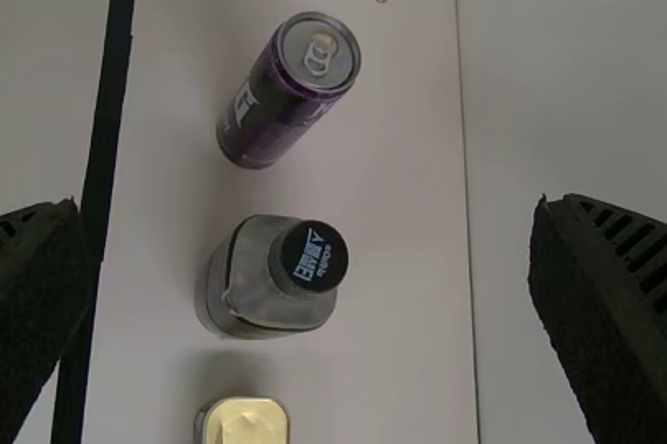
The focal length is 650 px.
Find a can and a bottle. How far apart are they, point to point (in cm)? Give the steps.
Can: pixel (309, 63), depth ≈ 38.9 cm
Bottle: pixel (268, 283), depth ≈ 35.0 cm
Difference in the image plane ≈ 12.6 cm
Depth difference = 38.9 - 35.0 = 3.9 cm
Straight-line distance = sqrt(difference in the image plane^2 + depth difference^2) = sqrt(12.6^2 + 3.9^2) = 13.2 cm
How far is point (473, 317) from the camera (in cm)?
55.8
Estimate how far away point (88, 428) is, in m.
0.41
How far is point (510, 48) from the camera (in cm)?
56.6
